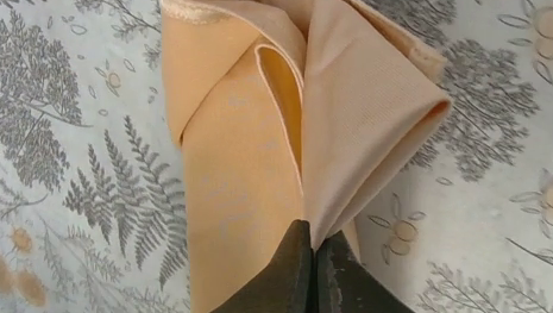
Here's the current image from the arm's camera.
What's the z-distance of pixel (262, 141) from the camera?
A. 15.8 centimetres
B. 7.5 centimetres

A.

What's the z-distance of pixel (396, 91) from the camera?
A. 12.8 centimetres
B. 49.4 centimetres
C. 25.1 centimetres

A.

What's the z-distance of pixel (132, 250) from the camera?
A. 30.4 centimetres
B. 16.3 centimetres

A.

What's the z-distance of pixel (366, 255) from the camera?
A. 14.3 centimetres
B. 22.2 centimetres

B.

